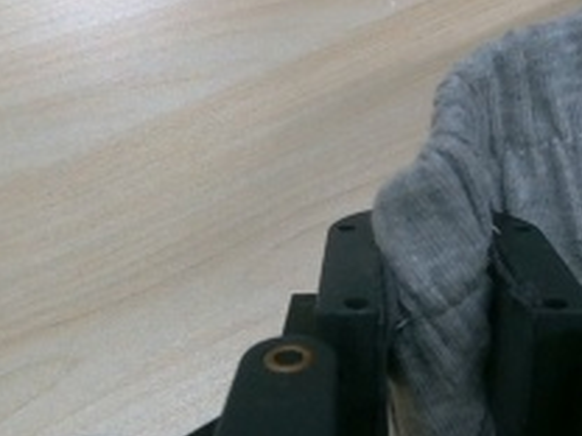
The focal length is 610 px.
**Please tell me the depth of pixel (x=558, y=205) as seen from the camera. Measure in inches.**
approx. 4.8 in

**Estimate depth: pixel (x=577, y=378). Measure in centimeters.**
approx. 7.0 cm

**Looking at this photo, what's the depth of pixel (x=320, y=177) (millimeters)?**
approx. 154 mm

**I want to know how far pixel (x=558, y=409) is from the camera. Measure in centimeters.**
approx. 7.2 cm

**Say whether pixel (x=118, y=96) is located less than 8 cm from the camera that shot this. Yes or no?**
no

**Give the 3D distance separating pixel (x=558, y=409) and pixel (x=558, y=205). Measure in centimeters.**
approx. 6.2 cm

